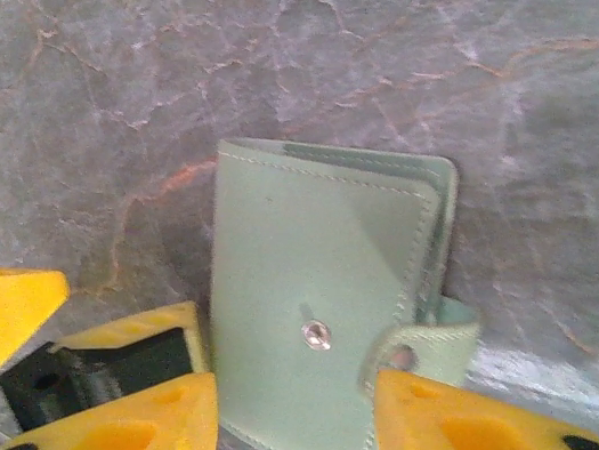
How far is the spot at (493, 256) from me, looking through this camera? Use meters. Return JSON.
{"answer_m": 0.129}

Determine whether the spot at (127, 328) or the spot at (180, 169) is closer to the camera. Return JSON.
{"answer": "spot at (127, 328)"}

Compare the spot at (545, 126) with the card holder seen at (322, 329): which one is closer to the camera? Return JSON.
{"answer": "spot at (545, 126)"}

Estimate the camera's range to the spot at (18, 173). Use meters. Return JSON.
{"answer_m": 0.237}

Which is the more faraway one, the spot at (361, 34) or the spot at (2, 315)? Return JSON.
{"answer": "spot at (2, 315)"}

